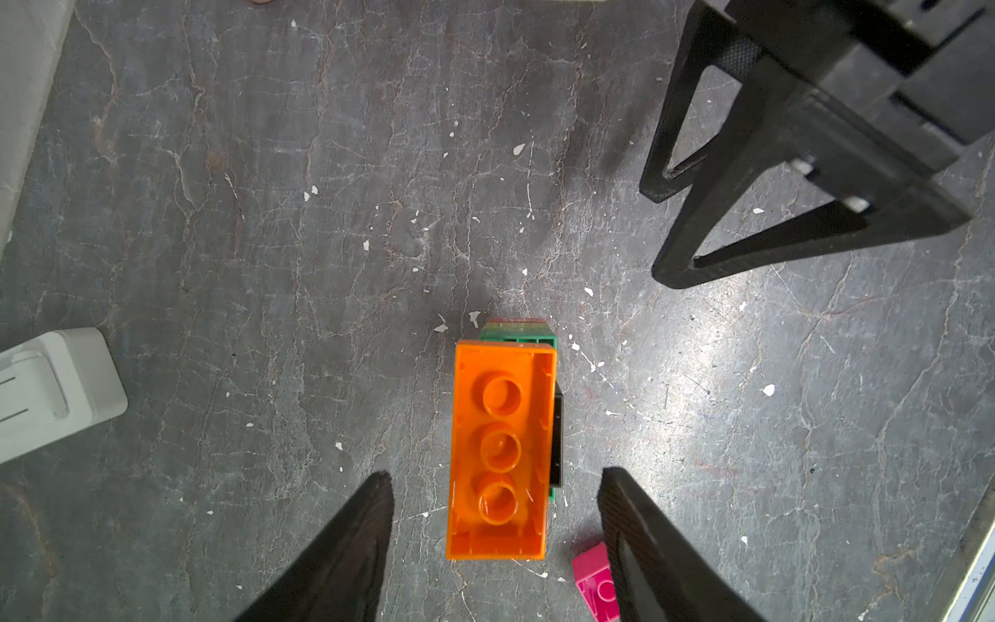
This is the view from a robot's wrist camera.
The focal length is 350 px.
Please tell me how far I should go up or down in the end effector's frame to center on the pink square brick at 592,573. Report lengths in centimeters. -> 16.0cm down
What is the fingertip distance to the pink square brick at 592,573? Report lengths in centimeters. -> 18.2cm
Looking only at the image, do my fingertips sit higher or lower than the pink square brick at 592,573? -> higher
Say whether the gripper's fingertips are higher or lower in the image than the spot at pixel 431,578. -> higher
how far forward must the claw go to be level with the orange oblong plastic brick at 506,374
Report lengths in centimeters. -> 2.5cm
